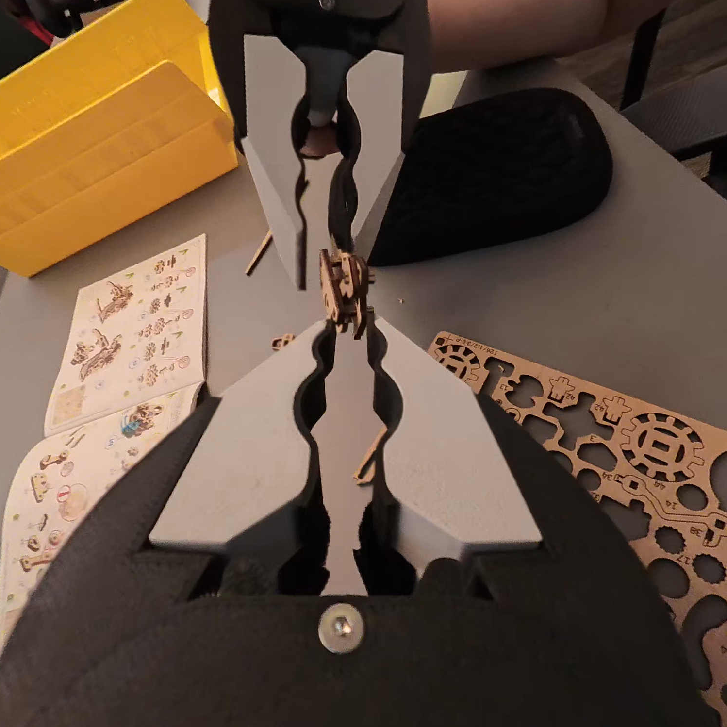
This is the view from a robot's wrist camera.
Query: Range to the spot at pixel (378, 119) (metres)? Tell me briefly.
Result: Maybe 0.167 metres.
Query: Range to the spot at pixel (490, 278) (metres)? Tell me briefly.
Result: Maybe 0.240 metres.
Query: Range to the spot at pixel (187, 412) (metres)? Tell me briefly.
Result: Maybe 0.245 metres.
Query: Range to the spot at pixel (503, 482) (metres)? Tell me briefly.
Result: Maybe 0.075 metres.
